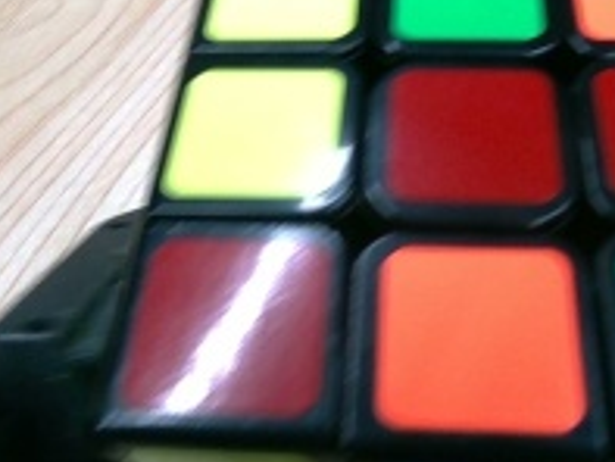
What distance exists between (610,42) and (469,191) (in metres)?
0.025

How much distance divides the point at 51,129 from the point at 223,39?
0.077m

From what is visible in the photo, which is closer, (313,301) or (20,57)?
(313,301)

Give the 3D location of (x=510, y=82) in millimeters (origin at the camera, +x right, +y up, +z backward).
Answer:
(22, 16, -71)

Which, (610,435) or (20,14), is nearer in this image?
(610,435)

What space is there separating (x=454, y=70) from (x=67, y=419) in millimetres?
56

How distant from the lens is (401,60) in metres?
0.075

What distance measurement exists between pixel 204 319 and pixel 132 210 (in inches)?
2.96

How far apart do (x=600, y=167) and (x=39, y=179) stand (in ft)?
0.359

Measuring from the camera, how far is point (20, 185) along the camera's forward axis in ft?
0.452

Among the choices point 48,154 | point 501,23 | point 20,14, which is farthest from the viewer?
point 20,14

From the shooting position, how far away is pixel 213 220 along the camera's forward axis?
6.7 centimetres

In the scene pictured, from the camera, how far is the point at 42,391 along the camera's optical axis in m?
0.075

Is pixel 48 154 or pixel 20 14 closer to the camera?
pixel 48 154

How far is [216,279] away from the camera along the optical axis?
63 mm

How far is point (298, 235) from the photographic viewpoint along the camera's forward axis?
0.065 meters

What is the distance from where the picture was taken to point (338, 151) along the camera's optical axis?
69 millimetres

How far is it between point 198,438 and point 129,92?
10.7cm

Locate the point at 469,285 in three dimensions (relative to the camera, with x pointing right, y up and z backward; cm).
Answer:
(1.5, -0.5, -5.9)

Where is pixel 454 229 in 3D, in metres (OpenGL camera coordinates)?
(0.014, 0.000, -0.063)

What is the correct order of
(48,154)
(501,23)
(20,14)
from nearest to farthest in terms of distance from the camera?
(501,23), (48,154), (20,14)

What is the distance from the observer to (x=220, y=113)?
7.4cm

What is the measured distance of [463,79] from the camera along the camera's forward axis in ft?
0.237
